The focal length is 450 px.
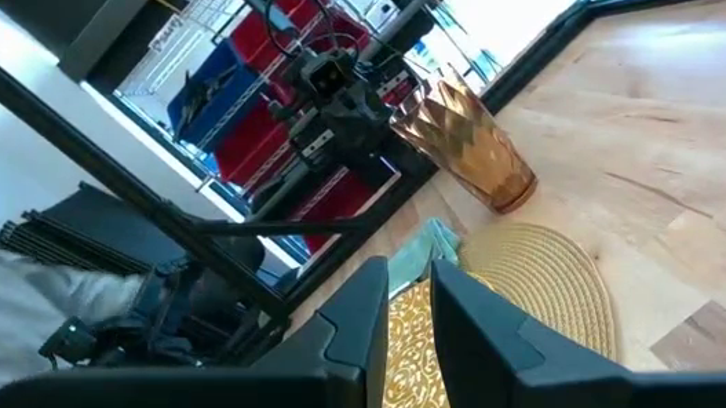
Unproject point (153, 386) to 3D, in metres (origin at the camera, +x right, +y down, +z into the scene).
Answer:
(-0.016, 0.014, 0.035)

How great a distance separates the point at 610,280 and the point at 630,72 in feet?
0.98

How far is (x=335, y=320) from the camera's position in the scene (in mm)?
72

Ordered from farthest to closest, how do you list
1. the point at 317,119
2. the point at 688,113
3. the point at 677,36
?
the point at 317,119 > the point at 677,36 > the point at 688,113

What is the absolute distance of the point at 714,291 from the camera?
0.25m

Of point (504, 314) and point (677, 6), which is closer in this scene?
point (504, 314)

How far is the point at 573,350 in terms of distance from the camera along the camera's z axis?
0.06 meters

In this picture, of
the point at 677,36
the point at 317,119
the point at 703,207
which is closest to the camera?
the point at 703,207

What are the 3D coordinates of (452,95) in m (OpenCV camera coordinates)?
(0.088, -0.106, 0.439)

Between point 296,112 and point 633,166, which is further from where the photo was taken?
point 296,112

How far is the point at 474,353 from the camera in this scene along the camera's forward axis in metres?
0.07

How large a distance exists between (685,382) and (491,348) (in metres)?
0.03

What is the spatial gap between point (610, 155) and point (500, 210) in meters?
0.12

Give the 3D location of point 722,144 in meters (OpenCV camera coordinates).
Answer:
(0.260, -0.043, 0.317)

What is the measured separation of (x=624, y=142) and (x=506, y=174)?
11.0cm

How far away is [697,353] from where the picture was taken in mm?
231

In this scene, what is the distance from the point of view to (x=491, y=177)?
0.46m

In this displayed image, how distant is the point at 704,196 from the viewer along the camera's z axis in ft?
0.97

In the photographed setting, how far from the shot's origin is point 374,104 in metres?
0.56

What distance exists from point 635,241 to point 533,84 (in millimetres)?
440

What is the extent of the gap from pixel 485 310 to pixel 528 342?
1.1 cm

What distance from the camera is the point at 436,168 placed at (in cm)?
75.8

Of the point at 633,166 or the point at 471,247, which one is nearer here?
the point at 633,166
